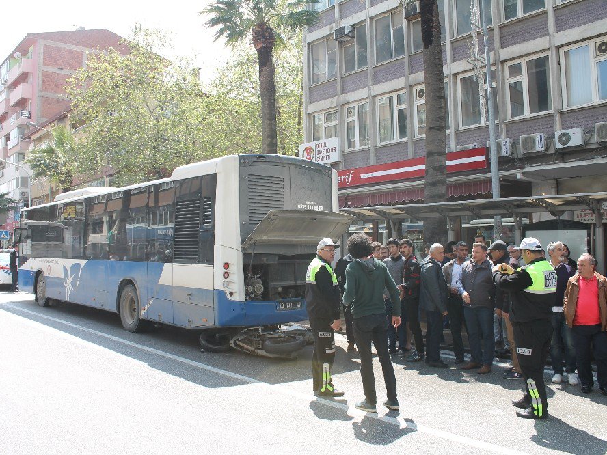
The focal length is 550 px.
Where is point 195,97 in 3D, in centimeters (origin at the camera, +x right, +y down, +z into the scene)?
(-591, -710, 2991)

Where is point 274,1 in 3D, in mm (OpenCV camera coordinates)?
(-967, -7519, 18289)

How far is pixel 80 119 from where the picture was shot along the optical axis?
3396 centimetres

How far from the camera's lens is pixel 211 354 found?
899 centimetres

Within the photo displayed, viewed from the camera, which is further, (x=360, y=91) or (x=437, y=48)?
(x=360, y=91)

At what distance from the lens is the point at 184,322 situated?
366 inches

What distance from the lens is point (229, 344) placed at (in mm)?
9113

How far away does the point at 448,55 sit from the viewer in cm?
1905

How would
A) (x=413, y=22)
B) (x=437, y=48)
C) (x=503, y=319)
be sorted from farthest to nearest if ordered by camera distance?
1. (x=413, y=22)
2. (x=437, y=48)
3. (x=503, y=319)

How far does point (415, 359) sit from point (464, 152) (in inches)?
413

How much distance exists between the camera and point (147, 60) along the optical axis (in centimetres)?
2873

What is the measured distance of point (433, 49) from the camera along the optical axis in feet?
41.0

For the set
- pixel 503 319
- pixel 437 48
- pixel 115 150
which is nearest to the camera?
pixel 503 319

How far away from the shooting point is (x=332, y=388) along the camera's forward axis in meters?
6.44

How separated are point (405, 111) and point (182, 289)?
1356 cm

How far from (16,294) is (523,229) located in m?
17.2

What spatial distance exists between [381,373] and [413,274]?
1645 mm

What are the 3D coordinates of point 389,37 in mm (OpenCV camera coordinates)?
(3323, -7289, 21160)

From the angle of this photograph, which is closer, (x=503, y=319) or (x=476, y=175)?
(x=503, y=319)

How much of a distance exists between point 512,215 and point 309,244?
4.73 m

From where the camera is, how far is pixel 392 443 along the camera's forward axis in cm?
481

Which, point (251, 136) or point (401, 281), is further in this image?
point (251, 136)

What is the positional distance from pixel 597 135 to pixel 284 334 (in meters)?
10.9
